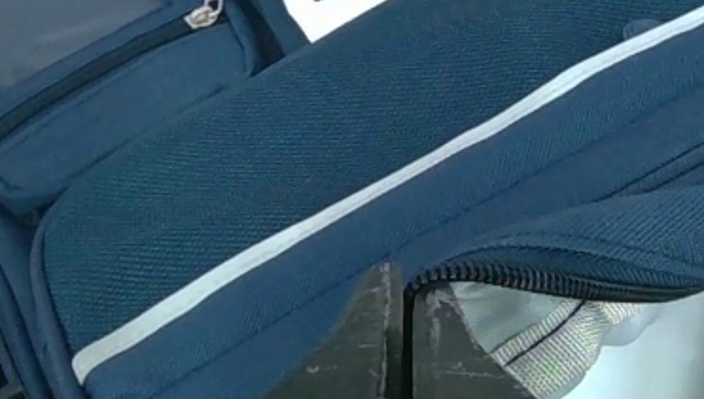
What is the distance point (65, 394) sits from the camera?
0.246 m

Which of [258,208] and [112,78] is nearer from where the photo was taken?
[258,208]

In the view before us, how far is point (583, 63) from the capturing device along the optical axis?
24.7 centimetres

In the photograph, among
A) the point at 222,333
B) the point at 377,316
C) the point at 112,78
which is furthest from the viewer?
the point at 112,78

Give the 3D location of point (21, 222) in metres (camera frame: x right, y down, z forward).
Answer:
(-0.124, 0.008, 0.316)

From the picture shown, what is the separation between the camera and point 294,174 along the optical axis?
0.840ft

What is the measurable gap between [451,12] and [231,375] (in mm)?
135

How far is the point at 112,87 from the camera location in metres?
0.335

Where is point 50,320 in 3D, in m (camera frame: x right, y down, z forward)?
(-0.092, 0.037, 0.258)

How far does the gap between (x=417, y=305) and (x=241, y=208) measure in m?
0.141

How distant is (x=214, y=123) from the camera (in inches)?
10.74

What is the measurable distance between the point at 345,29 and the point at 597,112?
3.59 inches

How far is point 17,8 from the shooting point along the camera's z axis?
0.363 metres

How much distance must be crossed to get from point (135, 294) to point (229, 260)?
0.031 m

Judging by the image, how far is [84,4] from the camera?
14.08 inches

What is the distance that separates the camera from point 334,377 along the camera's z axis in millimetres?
94

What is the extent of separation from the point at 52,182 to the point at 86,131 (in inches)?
0.99

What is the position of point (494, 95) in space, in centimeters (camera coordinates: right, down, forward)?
(4.4, -3.2, 25.0)

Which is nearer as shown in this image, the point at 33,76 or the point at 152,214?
the point at 152,214

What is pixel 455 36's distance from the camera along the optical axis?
0.867 ft

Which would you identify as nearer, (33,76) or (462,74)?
(462,74)

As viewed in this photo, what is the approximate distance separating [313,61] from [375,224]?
0.218 feet

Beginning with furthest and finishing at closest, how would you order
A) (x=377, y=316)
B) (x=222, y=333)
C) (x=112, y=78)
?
(x=112, y=78) → (x=222, y=333) → (x=377, y=316)
